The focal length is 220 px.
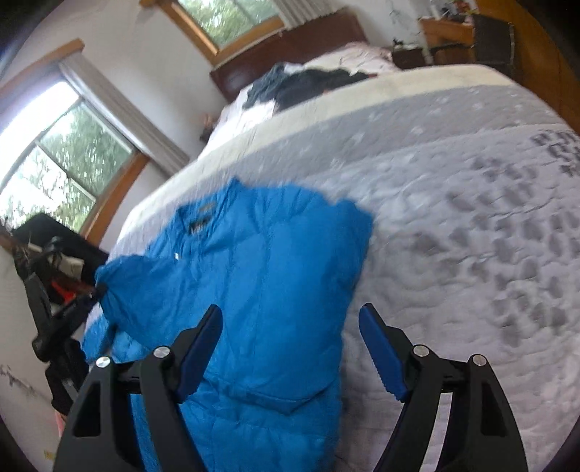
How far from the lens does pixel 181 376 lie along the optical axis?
0.062m

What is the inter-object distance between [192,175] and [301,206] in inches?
18.27

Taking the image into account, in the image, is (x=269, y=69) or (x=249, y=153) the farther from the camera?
(x=269, y=69)

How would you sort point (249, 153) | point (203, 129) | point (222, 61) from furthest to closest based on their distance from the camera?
point (203, 129)
point (222, 61)
point (249, 153)

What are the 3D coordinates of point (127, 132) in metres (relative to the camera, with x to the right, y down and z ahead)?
(-1.519, -1.068, 1.479)

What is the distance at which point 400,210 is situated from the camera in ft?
0.635

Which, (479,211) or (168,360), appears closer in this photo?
(168,360)

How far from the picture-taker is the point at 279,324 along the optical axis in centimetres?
16.1

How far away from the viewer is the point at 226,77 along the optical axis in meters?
1.983

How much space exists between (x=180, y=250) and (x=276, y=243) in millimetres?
219

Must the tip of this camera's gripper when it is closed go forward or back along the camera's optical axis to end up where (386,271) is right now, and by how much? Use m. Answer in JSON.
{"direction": "forward", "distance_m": 0.044}

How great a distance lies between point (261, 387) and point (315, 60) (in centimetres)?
244.8

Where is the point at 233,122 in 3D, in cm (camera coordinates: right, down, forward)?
(-50.5, -113.1, 176.6)

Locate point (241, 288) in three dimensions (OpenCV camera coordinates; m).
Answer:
(-0.046, 0.040, 0.209)

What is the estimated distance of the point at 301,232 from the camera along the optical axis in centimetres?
19.4

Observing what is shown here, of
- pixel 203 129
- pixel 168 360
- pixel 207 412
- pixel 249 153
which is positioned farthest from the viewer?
pixel 203 129

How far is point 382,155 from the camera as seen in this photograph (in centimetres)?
24.1

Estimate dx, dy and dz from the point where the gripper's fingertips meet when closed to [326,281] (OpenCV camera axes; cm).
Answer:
(2.5, -1.2, 2.6)

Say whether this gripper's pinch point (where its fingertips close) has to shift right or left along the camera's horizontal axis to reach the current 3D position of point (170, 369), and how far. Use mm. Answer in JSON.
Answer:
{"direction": "left", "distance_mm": 45}

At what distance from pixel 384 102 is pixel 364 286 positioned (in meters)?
0.324

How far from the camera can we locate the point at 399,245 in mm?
178

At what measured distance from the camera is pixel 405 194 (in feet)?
0.652

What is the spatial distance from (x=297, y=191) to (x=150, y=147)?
2156 mm

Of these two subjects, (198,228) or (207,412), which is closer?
(207,412)

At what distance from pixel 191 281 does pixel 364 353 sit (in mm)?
224

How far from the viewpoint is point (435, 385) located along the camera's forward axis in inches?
2.00

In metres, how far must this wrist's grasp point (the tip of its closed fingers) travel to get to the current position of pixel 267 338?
0.049
